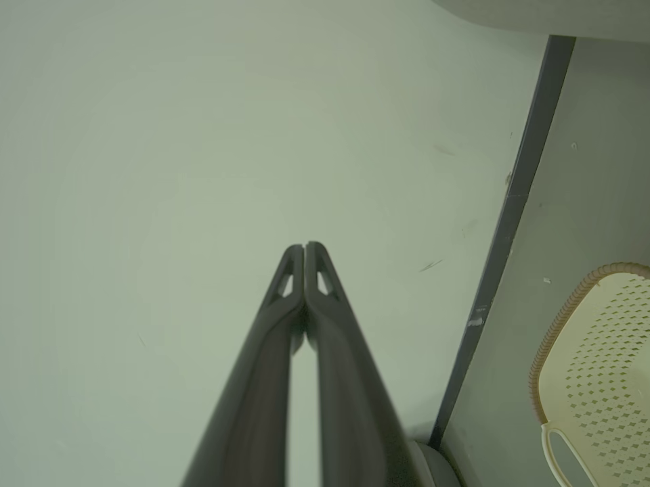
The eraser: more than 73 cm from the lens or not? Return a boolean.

I can't see the eraser here.

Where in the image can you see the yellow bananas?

I can't spot any yellow bananas.

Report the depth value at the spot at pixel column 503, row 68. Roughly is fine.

51 cm or so.

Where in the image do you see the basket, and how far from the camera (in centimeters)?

column 627, row 379, 48 cm

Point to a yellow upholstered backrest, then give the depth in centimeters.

I don't see the yellow upholstered backrest anywhere in the frame.

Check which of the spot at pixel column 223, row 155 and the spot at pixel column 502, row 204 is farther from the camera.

The spot at pixel column 502, row 204.

